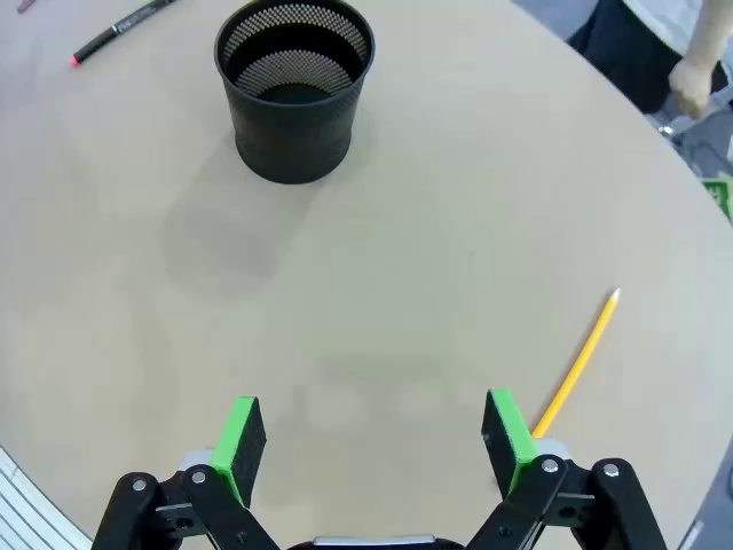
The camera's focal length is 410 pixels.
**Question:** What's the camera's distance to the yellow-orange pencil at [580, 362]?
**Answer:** Around 0.280 m.

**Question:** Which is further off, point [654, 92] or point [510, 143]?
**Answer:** Point [654, 92].

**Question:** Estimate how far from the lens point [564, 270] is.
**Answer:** Around 0.295 m.

